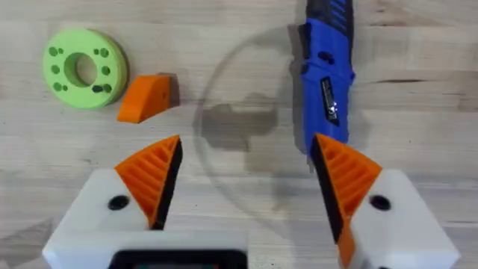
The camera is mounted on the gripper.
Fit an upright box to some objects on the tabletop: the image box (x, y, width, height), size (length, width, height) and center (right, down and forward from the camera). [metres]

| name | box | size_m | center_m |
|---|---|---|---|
| orange plastic block | [117, 75, 54, 48] | [0.040, 0.025, 0.087] | [-0.091, -0.041, 0.282] |
| green plastic ring | [43, 29, 85, 79] | [0.089, 0.083, 0.024] | [-0.171, -0.073, 0.311] |

